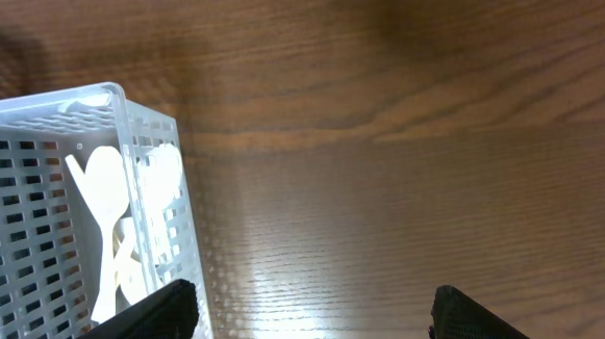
<question>How far laterally do the gripper fingers have to travel to be aligned with the container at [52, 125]?</question>
<answer>left: 193 mm</answer>
<question>Robot, how far forward along the gripper's axis is the white utensil at [101, 183] from your fingertips?</question>
<answer>178 mm</answer>
<question>how far forward along the gripper's axis is the container relative to the finger tips</question>
<answer>171 mm</answer>
<question>I need to center on the white utensil at [101, 183]. Shift left or right?</question>
<answer>left</answer>
